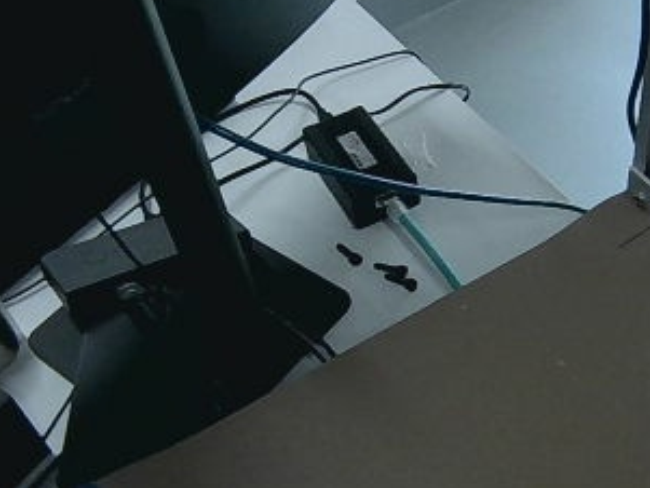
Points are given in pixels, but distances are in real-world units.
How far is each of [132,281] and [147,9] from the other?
25.1 centimetres

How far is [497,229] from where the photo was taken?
2.434 feet

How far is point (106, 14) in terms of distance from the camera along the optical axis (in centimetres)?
47.1

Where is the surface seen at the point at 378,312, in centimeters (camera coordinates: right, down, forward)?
(3.9, 4.9, 70.8)

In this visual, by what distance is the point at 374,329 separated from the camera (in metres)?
0.70

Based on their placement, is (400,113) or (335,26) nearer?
(400,113)

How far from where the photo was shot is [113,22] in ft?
1.55

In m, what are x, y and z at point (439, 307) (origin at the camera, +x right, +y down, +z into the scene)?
(0.067, 0.037, 0.578)

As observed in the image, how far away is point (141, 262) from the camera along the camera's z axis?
687 millimetres

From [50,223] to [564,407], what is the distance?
1.031 feet

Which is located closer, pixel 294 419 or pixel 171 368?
pixel 294 419

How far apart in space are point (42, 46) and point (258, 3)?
16.2cm

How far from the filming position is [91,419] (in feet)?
2.09

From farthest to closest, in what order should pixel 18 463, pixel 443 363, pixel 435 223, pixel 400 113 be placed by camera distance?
pixel 400 113 → pixel 435 223 → pixel 18 463 → pixel 443 363

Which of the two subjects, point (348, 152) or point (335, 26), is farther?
point (335, 26)

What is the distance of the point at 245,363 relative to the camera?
0.65 m

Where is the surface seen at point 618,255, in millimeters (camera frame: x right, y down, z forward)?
(174, 7, 584)

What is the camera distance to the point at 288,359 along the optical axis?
2.178 ft

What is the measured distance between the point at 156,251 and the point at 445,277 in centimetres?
20.5

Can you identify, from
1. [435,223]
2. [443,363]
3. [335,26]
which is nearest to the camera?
[443,363]

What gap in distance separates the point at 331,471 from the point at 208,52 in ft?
0.87

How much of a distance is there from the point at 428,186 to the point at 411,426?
9.16 inches

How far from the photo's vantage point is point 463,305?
1.894 feet
